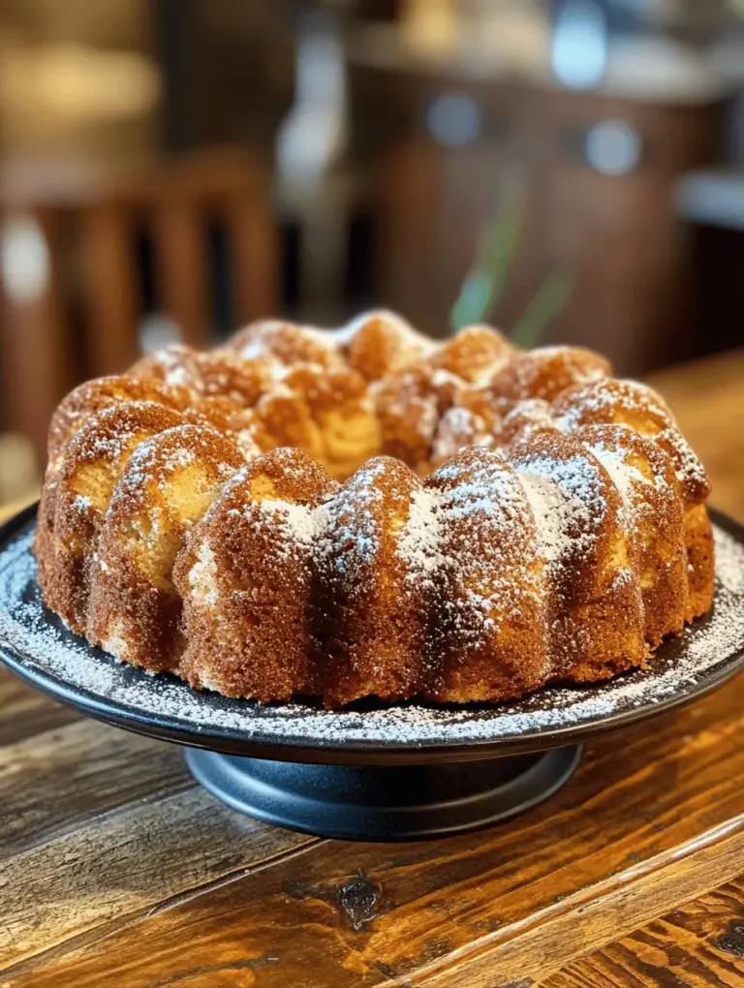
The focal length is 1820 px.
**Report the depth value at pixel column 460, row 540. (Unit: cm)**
Looks like 66 cm.

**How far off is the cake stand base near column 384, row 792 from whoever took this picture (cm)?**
Estimated at 69 cm.

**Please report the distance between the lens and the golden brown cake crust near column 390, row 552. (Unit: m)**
It's roughly 0.66 m from the lens.

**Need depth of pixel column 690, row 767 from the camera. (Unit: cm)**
Roughly 72 cm from the viewpoint.

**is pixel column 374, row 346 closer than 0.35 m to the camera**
no

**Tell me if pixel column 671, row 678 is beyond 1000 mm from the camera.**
no

